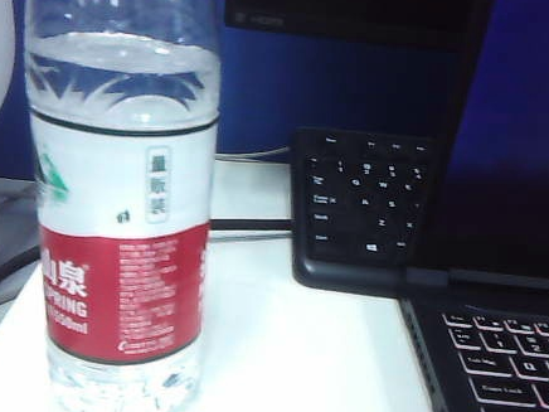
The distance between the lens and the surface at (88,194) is 18.6 centimeters.
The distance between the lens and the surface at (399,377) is 28.5 centimeters.
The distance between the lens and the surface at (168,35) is 17.7 centimeters.
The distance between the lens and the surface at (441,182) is 31.1 centimeters.
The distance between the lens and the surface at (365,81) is 54.7 centimeters.
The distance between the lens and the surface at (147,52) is 17.5 centimeters.
